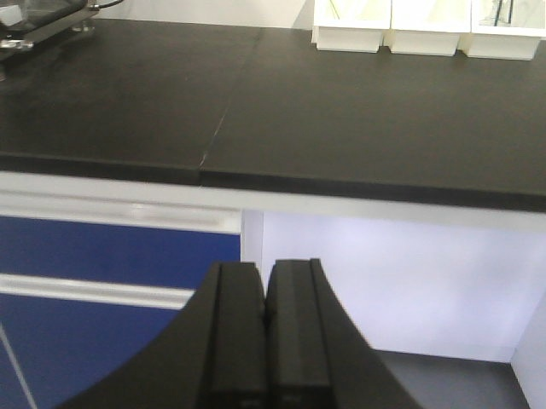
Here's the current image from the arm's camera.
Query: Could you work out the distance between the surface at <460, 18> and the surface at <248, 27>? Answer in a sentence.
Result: I get 19.5 inches.
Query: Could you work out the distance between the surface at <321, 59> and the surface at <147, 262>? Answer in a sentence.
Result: I get 20.7 inches.
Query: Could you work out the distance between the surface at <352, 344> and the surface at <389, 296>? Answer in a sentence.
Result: I get 39.0 inches.
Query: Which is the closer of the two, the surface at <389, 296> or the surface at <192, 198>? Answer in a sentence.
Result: The surface at <192, 198> sits closer.
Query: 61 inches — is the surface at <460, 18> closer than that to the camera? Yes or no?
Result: Yes.
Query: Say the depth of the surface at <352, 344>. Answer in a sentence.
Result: It's roughly 3.3 inches from the lens.
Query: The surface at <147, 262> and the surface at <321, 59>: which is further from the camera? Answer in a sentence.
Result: The surface at <321, 59> is deeper.
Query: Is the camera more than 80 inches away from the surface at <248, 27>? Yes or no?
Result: No.
